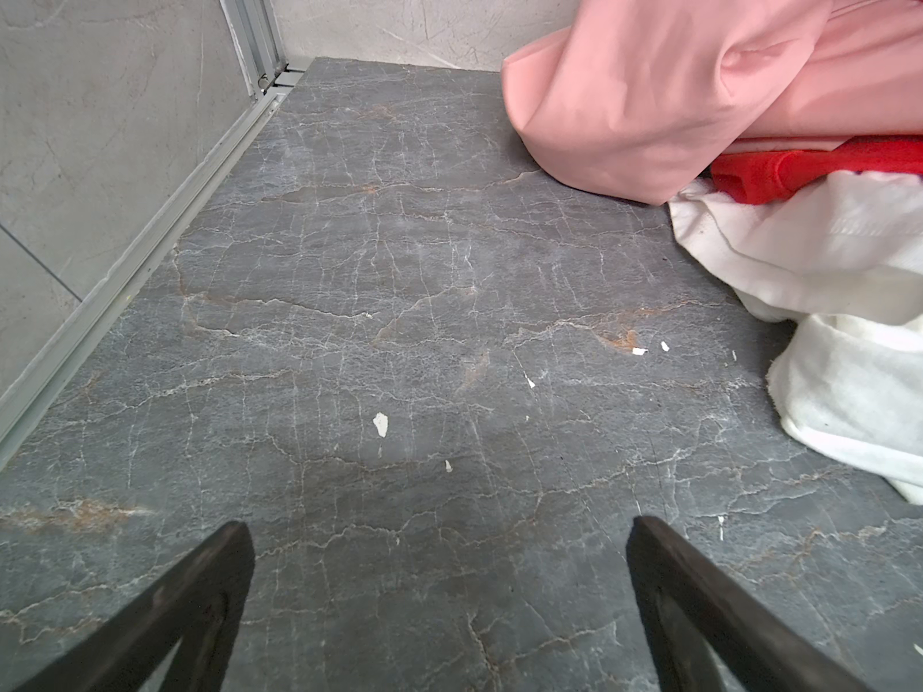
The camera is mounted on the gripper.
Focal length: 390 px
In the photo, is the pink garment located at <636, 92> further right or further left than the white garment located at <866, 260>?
left

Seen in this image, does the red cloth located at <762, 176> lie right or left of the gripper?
right

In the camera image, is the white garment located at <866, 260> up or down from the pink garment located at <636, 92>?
down

